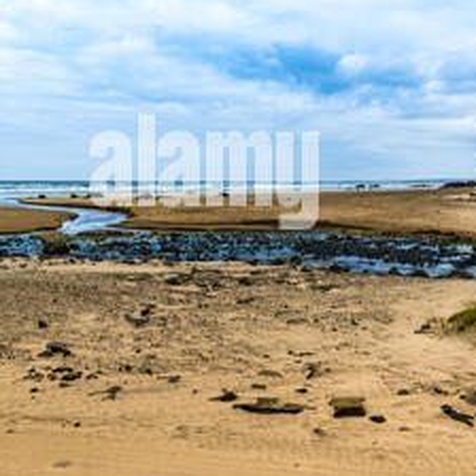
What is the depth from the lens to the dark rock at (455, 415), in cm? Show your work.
Edge pixels: (440, 407), (474, 424)
True size across the line of sight: about 43.8 cm
Size in pixels = sqrt((474 - 440)^2 + (424 - 407)^2) = 38 px
Focal length: about 500 px
Depth = focal length * true size / size in pixels = 500 * 43.8 / 38 = 576.3 cm
